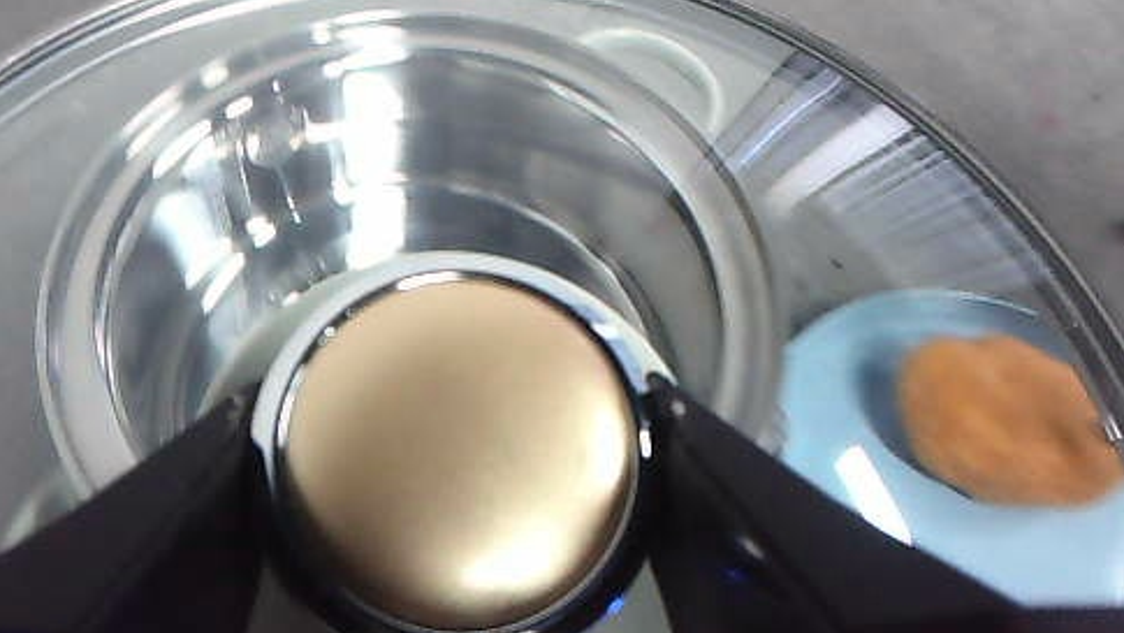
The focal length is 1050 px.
In the camera's image, would moving the lid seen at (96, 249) straight to the left head it toward the orange-brown potato?
no
Suppose the orange-brown potato gets flicked horizontally so it crosses the whole picture before leaving. Does it go right or left?
left
Passing an item from the spot of the lid to the spot of the round knob, which image direction does it move: left or right?
right
Using screen coordinates where y increases downward, is the dy needed to move a cursor from the orange-brown potato to the lid negative or positive?
negative
Which of the round knob or the lid would a ball rolled straight from the camera at constant speed take longer to hit, if aimed at each in turn?
the lid
In a top-to-bottom list of what's in the photo, would the lid be placed ahead of the orange-brown potato?
yes
